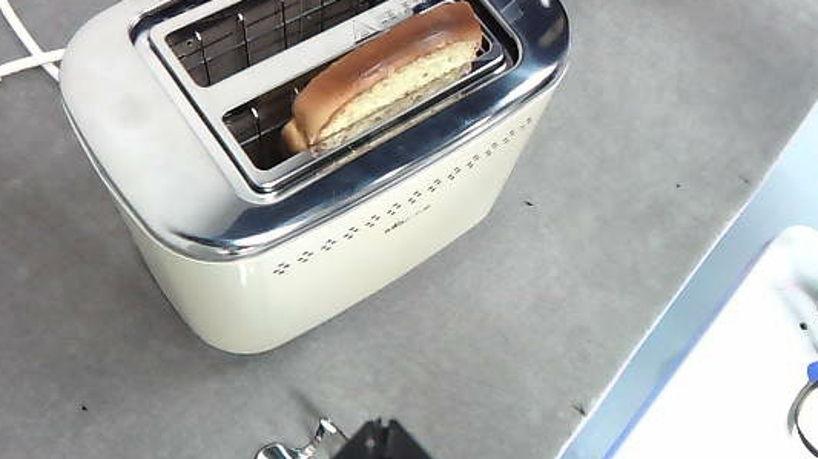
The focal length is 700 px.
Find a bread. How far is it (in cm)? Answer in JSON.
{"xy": [425, 51], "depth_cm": 31.6}
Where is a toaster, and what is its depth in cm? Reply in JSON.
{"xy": [263, 240], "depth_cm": 30.8}
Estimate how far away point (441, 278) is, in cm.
51.1
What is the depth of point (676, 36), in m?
0.61
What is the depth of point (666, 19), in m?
0.62
